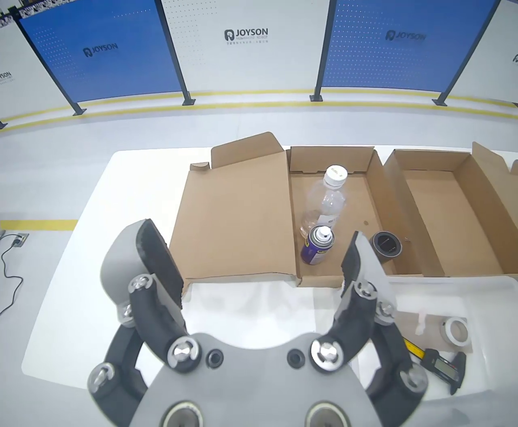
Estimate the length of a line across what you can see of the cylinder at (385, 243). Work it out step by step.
Actual span ~ 5.0 cm
Endpoints: (379, 231), (393, 257)
Span in pixels = sqrt((393 - 379)**2 + (257 - 231)**2) = 30 px
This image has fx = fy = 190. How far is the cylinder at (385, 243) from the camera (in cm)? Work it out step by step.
Distance = focal length * actual span / span in pixels = 190 * 5.0 / 30 = 31.7 cm
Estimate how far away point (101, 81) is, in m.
2.066
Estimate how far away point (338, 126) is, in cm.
189.3
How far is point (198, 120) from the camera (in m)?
2.044
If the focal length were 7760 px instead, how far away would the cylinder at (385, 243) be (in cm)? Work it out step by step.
Distance = focal length * actual span / span in pixels = 7760 * 5.0 / 30 = 1293.3 cm
